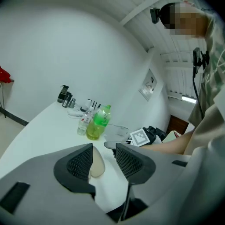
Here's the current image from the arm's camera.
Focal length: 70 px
Range to point (x=107, y=111)? No need to be exact. Spell it out.
Answer: forty-seven centimetres
Compute the depth of point (x=120, y=91) in camera coordinates. No need to be exact. Spell it out.
Answer: one hundred thirty centimetres
How far does the camera sit from point (x=137, y=125)? No need to be exact. Spell it out.
Answer: one hundred sixty-seven centimetres
How distant is point (x=60, y=64) from point (x=107, y=111)? No need to be exact. Spell it out.
Answer: one hundred two centimetres
Checking: how far is point (x=60, y=64) from my camera right now? No need to be exact. Spell it out.
Answer: sixty-seven centimetres
How far would I have to move to get from point (x=137, y=125) to point (x=94, y=106) in a straight line? No need to be exact. Spell it out.
Answer: one hundred eighteen centimetres
